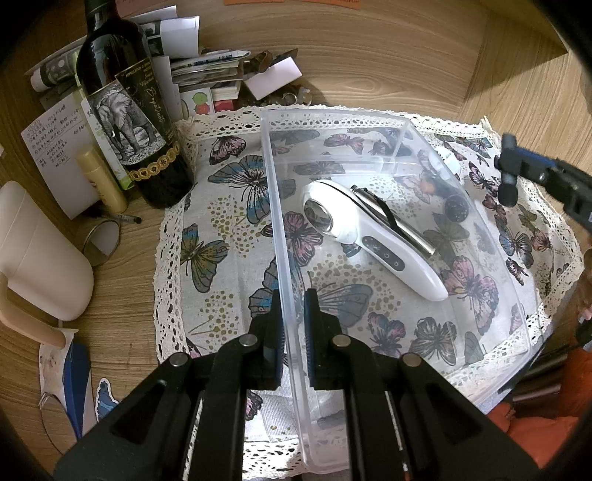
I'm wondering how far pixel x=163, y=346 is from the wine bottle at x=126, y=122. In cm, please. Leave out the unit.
19.1
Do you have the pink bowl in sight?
No
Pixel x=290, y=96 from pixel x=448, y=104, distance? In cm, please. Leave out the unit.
40.5
